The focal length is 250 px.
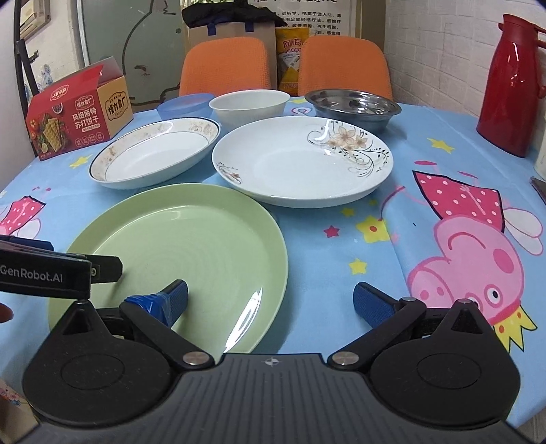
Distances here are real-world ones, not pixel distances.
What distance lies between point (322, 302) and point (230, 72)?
90.2 cm

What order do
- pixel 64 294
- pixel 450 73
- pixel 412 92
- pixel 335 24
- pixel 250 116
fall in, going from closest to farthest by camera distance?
pixel 64 294 → pixel 250 116 → pixel 450 73 → pixel 412 92 → pixel 335 24

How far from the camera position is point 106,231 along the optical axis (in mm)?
193

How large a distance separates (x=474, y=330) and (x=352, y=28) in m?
1.476

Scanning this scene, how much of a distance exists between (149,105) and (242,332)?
1.670m

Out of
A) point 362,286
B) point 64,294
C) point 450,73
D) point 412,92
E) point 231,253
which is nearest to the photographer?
point 64,294

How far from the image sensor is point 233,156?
25.9cm

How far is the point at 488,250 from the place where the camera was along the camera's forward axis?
0.541 ft

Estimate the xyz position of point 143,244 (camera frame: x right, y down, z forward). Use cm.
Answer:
(-10.5, 1.8, 18.8)

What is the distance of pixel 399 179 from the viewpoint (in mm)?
247

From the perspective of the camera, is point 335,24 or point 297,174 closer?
point 297,174

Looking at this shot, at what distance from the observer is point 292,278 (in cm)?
16.4

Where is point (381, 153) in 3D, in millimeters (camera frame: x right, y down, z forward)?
(110, -70, 240)

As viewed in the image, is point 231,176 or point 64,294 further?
point 231,176

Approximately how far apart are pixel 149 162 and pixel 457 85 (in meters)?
0.860

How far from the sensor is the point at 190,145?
31.6cm

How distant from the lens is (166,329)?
67 mm

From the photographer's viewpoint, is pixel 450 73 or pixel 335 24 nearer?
pixel 450 73

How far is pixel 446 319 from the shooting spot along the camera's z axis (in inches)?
2.63

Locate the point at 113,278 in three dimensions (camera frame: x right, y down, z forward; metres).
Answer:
(-0.109, 0.038, 0.147)

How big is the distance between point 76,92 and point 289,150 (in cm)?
41.8

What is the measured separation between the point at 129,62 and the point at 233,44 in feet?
3.002

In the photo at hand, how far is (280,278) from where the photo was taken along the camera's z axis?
0.142 metres
